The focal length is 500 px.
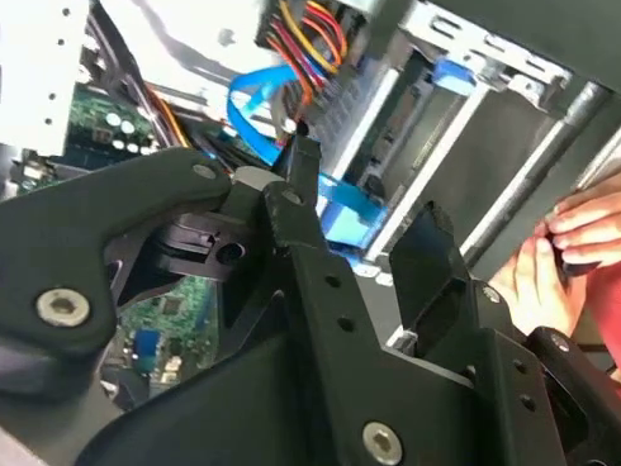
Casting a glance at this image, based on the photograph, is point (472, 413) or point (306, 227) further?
point (306, 227)

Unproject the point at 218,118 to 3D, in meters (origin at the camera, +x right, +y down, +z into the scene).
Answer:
(-0.056, -0.071, 0.309)

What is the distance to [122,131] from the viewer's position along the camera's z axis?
34.3 centimetres

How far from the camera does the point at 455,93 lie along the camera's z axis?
217 millimetres

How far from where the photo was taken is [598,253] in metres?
0.468

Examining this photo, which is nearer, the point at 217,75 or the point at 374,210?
the point at 374,210

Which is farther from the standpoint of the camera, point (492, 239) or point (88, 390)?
point (492, 239)

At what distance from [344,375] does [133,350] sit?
44.7 centimetres

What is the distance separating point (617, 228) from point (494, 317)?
0.412m

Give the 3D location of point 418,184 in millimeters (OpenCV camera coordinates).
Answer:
(53, -24, 246)

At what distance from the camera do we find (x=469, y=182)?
0.978 ft

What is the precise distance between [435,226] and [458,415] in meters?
0.072

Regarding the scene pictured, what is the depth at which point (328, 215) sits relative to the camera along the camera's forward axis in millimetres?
253

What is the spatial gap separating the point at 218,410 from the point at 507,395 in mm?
49

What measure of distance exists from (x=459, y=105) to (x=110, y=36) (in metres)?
0.151

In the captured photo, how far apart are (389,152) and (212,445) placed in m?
0.186

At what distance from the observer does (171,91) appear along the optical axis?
351 millimetres

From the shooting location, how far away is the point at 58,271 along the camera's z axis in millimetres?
72

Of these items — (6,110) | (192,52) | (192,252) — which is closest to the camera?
(192,252)

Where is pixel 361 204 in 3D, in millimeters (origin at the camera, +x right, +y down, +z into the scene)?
(20, -11, 194)

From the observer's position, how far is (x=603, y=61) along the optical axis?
196mm

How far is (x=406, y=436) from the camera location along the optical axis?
6.8 cm

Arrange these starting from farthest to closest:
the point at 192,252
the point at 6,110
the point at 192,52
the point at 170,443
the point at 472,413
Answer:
the point at 192,52
the point at 6,110
the point at 192,252
the point at 472,413
the point at 170,443
